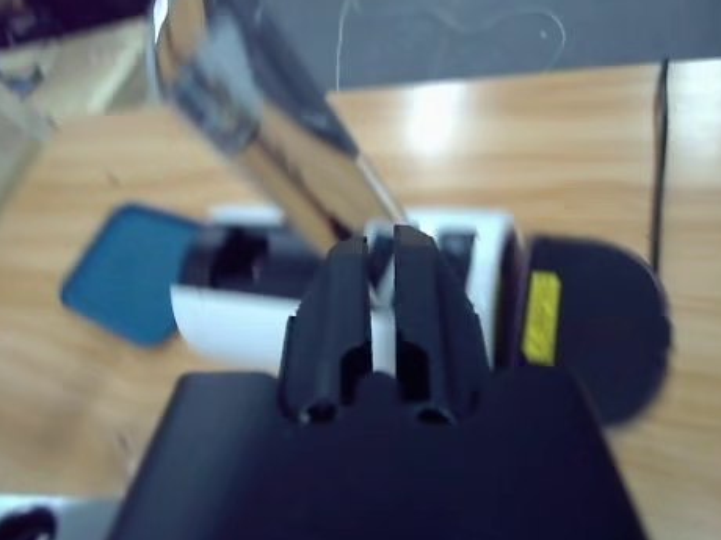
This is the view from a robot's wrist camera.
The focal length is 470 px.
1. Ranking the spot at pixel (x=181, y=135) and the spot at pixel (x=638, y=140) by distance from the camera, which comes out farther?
My answer is the spot at pixel (x=181, y=135).
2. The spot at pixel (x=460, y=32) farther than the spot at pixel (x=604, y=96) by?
129.3cm behind.
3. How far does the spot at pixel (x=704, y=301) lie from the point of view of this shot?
36.2cm.
